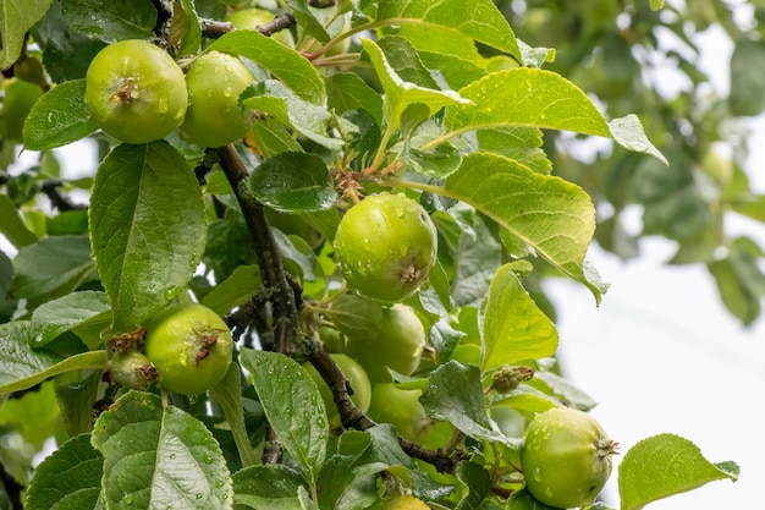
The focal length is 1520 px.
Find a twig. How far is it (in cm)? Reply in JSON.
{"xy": [264, 252], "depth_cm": 68.9}
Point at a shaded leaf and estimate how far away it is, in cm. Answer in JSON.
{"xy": [146, 229], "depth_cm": 62.6}
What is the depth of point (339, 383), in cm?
67.6
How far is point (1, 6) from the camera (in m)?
0.610
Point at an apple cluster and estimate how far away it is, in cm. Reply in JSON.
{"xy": [166, 94], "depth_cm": 59.3}
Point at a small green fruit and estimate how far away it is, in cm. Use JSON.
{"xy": [386, 246], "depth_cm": 59.5}
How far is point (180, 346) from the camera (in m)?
0.602
